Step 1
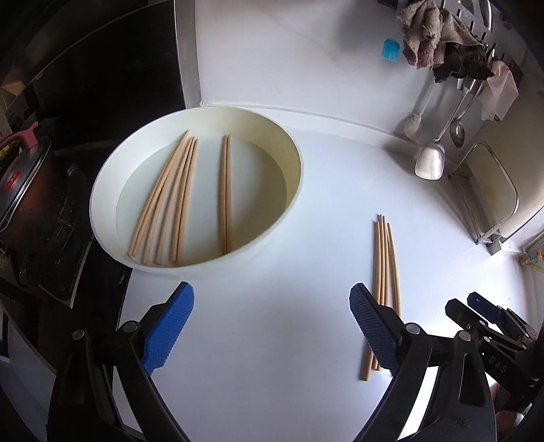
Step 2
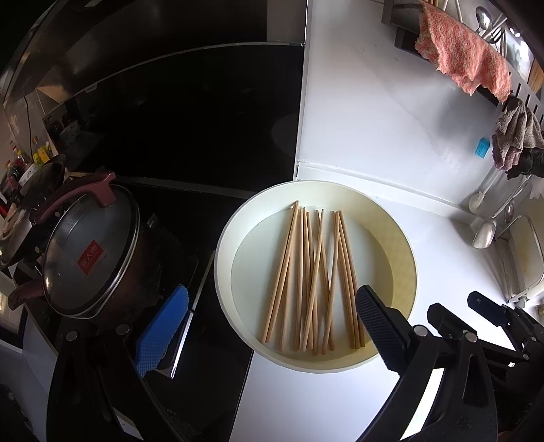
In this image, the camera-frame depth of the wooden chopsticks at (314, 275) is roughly 0.294 meters.
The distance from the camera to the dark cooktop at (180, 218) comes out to 0.394 meters.
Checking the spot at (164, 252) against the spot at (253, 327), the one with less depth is the spot at (253, 327).
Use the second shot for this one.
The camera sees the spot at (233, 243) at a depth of 0.311 meters.
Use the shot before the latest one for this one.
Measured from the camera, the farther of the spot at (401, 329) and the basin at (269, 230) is the basin at (269, 230).
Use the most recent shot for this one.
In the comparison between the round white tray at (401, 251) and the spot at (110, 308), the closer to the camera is the spot at (110, 308).
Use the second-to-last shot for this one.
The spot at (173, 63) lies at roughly 0.236 meters from the camera.
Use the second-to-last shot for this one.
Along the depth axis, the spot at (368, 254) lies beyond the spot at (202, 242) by 0.039 meters.
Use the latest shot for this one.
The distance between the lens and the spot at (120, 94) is 0.262 meters.
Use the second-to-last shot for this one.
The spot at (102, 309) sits 0.199 meters from the camera.
